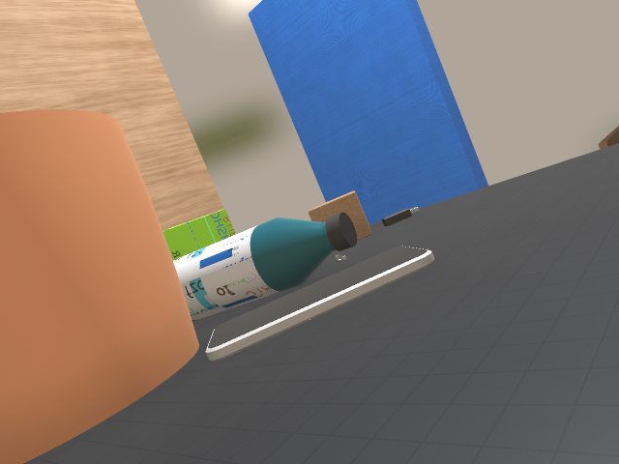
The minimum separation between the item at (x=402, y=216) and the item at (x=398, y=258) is 22.8 cm.
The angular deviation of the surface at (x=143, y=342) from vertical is 6 degrees.
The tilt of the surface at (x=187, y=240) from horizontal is 90 degrees.
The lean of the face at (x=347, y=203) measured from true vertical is 0 degrees.
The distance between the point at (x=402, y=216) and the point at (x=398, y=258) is 28.5 cm.
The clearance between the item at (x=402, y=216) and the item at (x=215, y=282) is 16.9 cm.
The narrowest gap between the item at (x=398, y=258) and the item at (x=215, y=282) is 3.1 cm.
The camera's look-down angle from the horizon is 3 degrees.
